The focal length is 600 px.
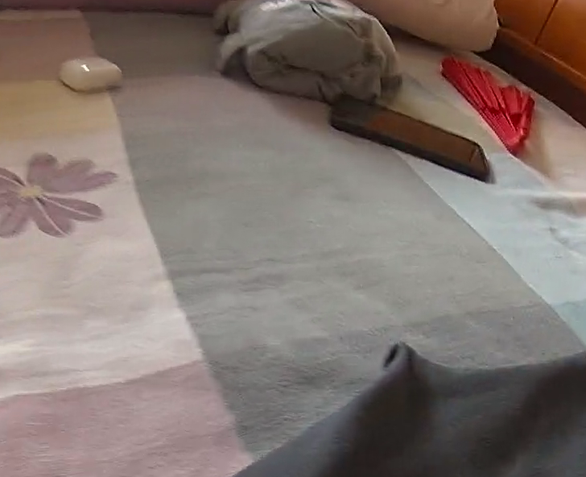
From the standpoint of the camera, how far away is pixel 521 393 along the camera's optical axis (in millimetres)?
278

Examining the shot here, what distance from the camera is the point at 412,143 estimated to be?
55.4 cm

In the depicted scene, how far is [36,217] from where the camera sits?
1.111ft

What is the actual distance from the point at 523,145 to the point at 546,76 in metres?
0.401

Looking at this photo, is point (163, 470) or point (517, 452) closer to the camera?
point (163, 470)

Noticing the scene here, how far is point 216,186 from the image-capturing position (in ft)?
1.337

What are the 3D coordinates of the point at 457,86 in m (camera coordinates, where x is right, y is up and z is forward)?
(0.218, 0.218, 0.799)

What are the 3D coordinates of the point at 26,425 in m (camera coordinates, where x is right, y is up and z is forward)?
(-0.111, -0.068, 0.218)

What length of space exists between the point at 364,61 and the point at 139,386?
1.490 ft

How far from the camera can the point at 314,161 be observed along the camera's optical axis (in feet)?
1.566

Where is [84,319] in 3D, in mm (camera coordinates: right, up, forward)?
(-102, -34, 277)

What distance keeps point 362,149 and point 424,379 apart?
29.5 centimetres

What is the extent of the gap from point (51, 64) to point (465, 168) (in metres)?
0.415

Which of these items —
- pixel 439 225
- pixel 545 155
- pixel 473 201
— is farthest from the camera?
pixel 545 155

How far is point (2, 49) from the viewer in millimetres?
561

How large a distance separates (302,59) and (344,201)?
0.211 m

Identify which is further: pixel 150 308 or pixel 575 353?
pixel 575 353

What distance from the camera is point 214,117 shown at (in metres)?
0.503

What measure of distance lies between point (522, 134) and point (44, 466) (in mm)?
595

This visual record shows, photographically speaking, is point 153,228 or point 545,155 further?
point 545,155

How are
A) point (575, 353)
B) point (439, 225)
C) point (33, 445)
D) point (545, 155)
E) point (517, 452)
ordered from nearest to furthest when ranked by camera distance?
1. point (33, 445)
2. point (517, 452)
3. point (575, 353)
4. point (439, 225)
5. point (545, 155)

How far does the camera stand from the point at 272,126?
51.4cm

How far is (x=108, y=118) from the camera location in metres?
0.464
